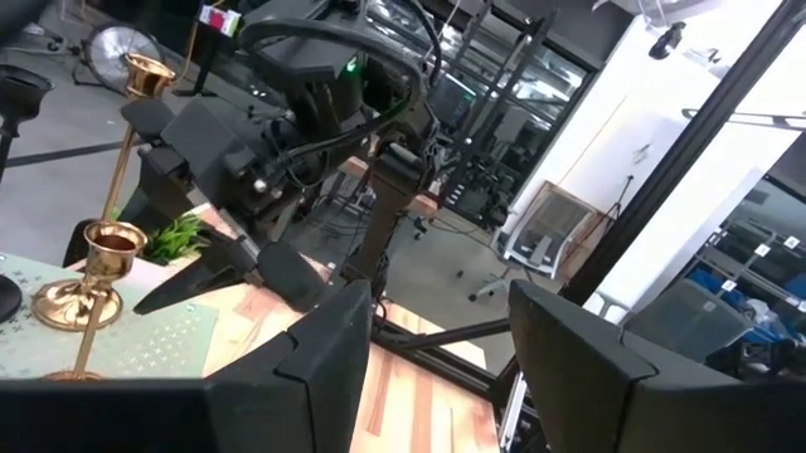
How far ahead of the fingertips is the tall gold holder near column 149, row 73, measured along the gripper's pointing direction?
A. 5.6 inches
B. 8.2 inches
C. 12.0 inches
B

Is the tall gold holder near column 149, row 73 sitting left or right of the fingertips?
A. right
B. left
B

